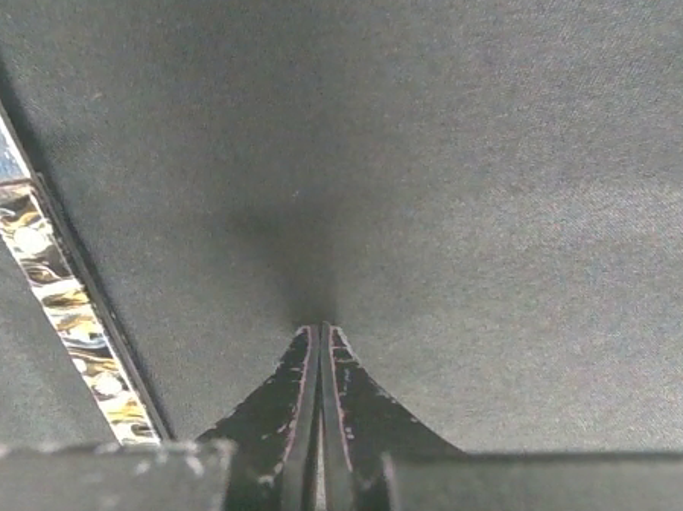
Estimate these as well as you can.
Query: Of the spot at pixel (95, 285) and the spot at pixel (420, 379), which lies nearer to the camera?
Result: the spot at pixel (95, 285)
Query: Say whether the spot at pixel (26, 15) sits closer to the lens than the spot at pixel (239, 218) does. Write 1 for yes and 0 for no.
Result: 1
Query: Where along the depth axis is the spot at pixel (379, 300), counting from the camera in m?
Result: 0.144 meters
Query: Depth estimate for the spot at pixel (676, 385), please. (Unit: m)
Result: 0.163 meters
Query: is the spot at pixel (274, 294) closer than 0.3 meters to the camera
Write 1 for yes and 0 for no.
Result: 1
